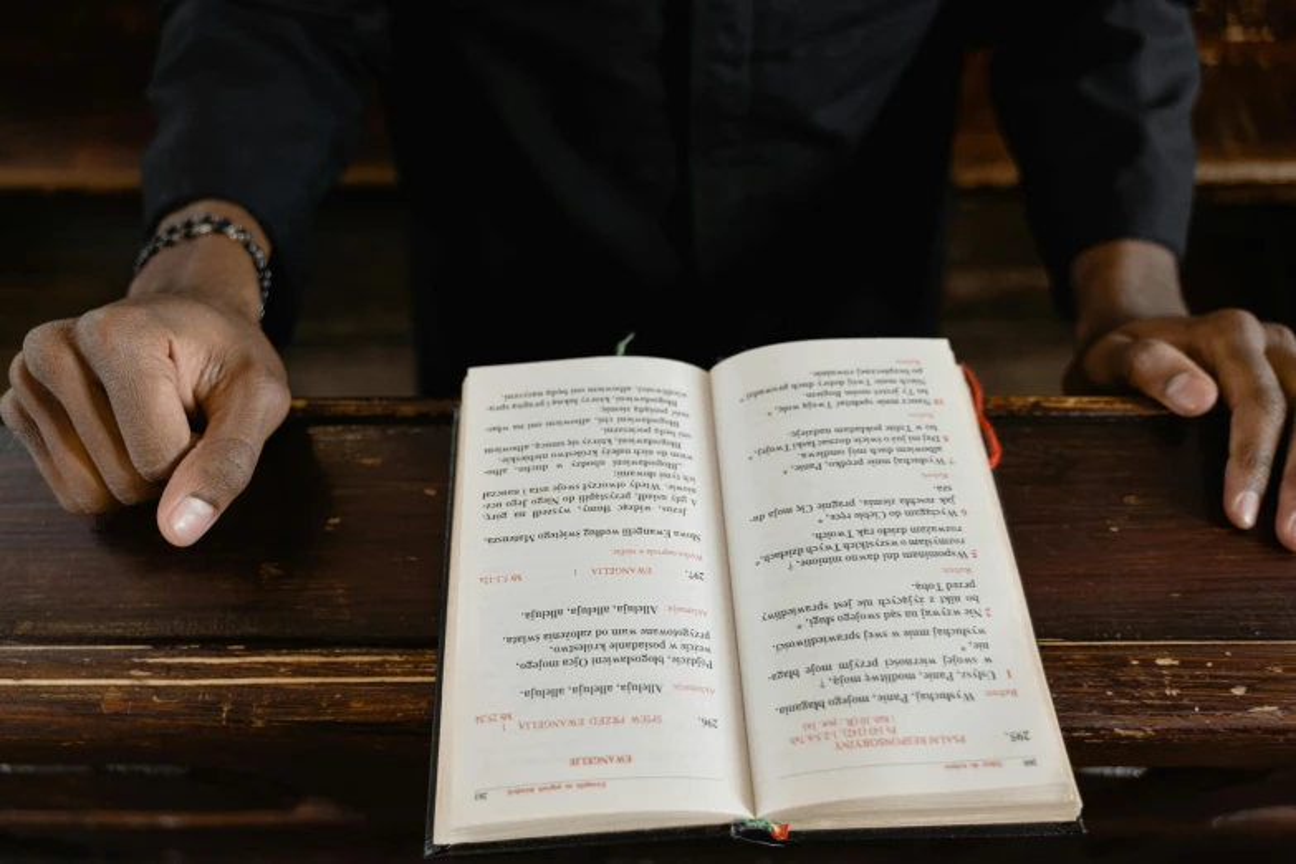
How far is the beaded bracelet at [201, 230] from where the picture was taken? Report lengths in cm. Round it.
Estimated at 68 centimeters.

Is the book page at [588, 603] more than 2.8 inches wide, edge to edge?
yep

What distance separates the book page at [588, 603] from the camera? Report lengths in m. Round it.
I'd say 0.51 meters.

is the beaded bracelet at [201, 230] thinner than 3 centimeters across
nope

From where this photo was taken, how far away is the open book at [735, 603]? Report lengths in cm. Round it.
Approximately 52 centimeters.

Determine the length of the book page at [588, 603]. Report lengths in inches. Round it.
Estimated 7 inches.

